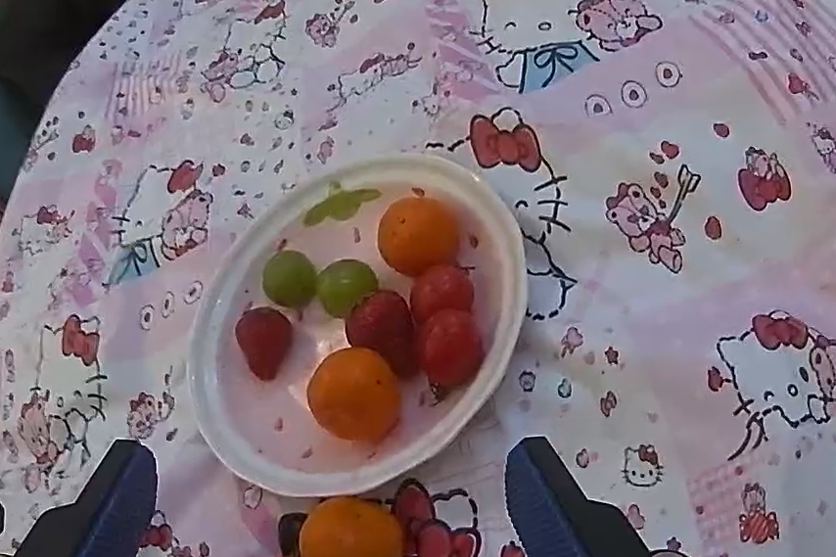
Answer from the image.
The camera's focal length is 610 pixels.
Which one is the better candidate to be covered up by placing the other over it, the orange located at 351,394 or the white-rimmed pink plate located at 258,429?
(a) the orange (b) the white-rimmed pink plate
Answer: (a)
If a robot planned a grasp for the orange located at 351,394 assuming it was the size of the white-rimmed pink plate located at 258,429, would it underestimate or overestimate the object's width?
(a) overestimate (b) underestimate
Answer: (a)
